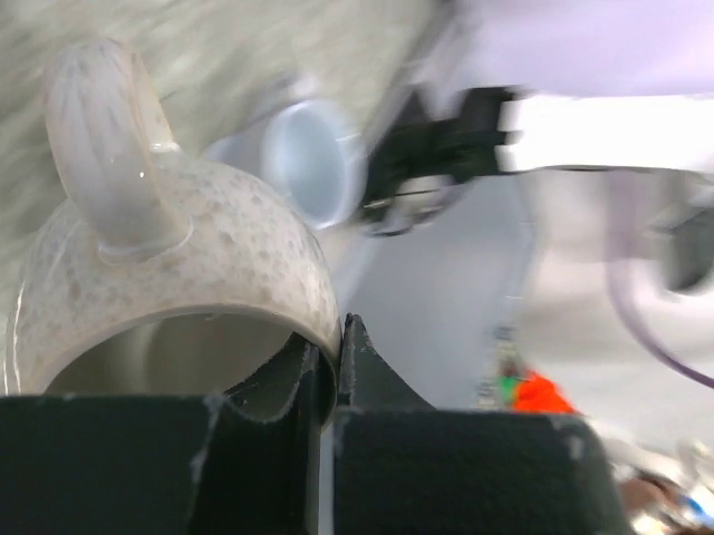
(1) How far does pixel (580, 365) lie from the point of view of this shot (inches)? Digits only.
Solution: 61.1
(2) So how far away from us is pixel (52, 180) in this picture (inches)? Digits only.
Solution: 10.3
(3) Verify: pixel (582, 262) has smaller depth from the camera than pixel (135, 130). (Y/N)
Solution: N.
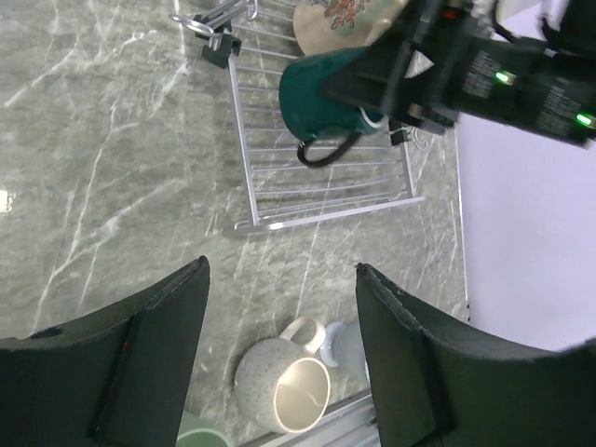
(4) How far does pixel (588, 162) lie from the point of view of this shot (inches)? Digits only.
Solution: 27.0
(5) So how far away from us is pixel (82, 353) in this picture (inches)? Digits only.
Solution: 2.4
(6) Verify: pixel (503, 420) has smaller depth from the camera than pixel (234, 343). (Y/N)
Solution: Y.
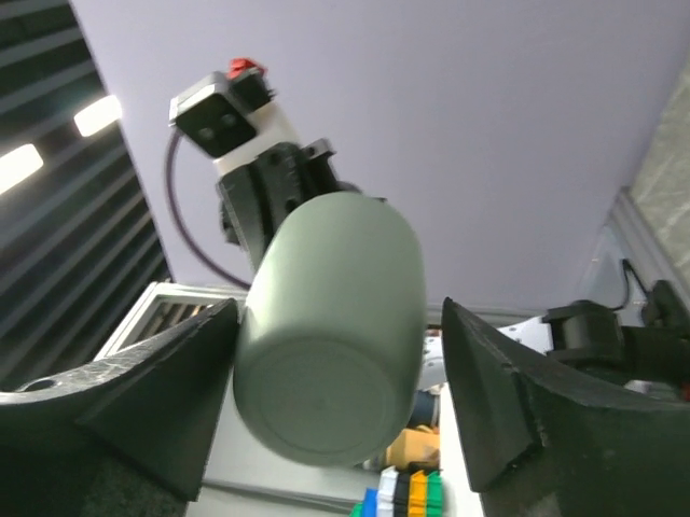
(7) How far does pixel (15, 291) lie from the point of view of this shot (inches)? Digits only.
Solution: 93.9
(8) So how far away from us is pixel (99, 180) in this picture (inches)? Digits only.
Solution: 115.3
(9) Verify: pixel (21, 247) has smaller depth from the camera than pixel (83, 227). (Y/N)
Solution: Y.
